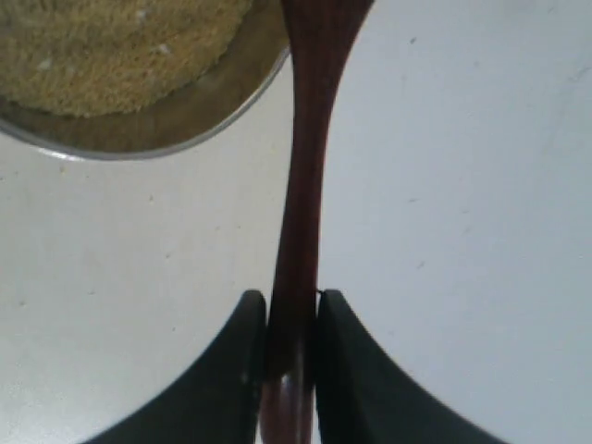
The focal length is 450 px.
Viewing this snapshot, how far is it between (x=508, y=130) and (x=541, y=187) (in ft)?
0.109

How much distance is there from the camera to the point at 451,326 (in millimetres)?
309

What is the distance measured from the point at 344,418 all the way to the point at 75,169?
0.175 metres

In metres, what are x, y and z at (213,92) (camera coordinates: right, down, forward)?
(-0.031, -0.042, 0.175)

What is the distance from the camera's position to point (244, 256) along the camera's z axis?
33.6cm

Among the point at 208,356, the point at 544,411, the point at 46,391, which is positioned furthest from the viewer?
the point at 544,411

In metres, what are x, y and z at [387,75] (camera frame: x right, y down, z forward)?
(0.055, -0.075, 0.268)

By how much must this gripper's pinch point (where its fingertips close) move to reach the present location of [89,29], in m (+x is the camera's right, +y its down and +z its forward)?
(-0.064, -0.087, 0.026)

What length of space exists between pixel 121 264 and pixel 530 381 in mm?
253

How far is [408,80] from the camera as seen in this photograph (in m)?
0.260

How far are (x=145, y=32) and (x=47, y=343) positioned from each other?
16.6 cm

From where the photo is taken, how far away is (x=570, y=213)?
0.749ft

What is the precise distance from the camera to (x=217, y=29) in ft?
0.578

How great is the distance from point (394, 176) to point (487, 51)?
94 millimetres

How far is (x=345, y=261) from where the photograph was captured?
35.6 centimetres

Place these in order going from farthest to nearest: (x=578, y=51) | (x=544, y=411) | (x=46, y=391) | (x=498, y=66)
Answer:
1. (x=544, y=411)
2. (x=46, y=391)
3. (x=498, y=66)
4. (x=578, y=51)

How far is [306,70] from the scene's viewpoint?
0.341ft

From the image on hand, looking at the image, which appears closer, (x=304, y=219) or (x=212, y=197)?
(x=304, y=219)

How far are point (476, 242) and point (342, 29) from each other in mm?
204

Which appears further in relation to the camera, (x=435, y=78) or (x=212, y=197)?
(x=212, y=197)

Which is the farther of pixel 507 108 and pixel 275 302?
pixel 507 108

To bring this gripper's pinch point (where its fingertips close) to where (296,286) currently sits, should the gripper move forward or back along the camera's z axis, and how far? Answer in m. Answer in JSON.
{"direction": "back", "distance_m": 0.018}

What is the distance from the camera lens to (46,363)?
0.779 ft

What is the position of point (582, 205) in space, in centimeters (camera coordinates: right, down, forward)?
(14.0, 0.1, 22.3)

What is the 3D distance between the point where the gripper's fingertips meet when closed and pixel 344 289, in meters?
0.258

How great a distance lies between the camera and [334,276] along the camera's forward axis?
37.2 cm

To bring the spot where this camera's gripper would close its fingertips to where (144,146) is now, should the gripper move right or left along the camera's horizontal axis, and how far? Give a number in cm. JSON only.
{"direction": "left", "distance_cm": 4.8}
